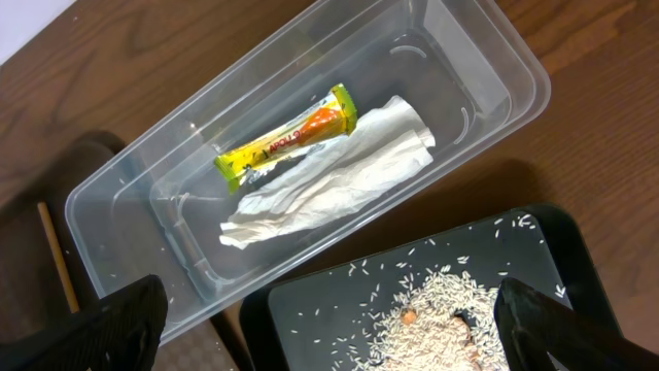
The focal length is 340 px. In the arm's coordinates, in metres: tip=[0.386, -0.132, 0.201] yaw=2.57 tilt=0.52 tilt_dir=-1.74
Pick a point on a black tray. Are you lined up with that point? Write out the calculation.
Black tray: at (541, 254)
Where the gripper would land: (379, 232)
Offset right in the picture ≈ 0.131 m
Offset up in the picture ≈ -0.015 m
Picture right, in the arm's axes = (cos(yaw), sin(yaw)) = (cos(2.57), sin(2.57)) = (-0.841, 0.541)
Picture up, in the arm's axes = (-sin(yaw), cos(yaw)) = (-0.541, -0.841)
Move = offset right × picture right + offset up × picture up = 0.131 × (-0.841, 0.541) + (-0.015) × (-0.541, -0.841) = (-0.102, 0.083) m
Goal = tip + move = (0.386, -0.132) + (-0.102, 0.083) = (0.284, -0.049) m
Length of the move = √((-0.102)² + 0.083²) = 0.132 m
Lined up (within 0.02 m)? 0.132 ≥ 0.02, so no
